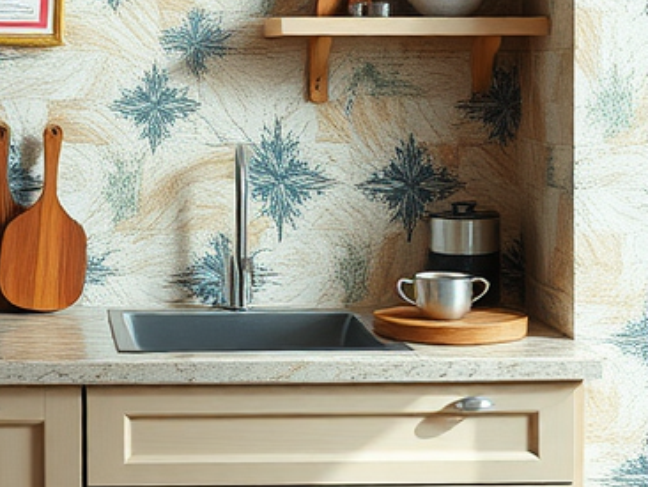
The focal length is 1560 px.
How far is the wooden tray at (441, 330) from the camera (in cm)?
307.2
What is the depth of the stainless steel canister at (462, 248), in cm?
337.7
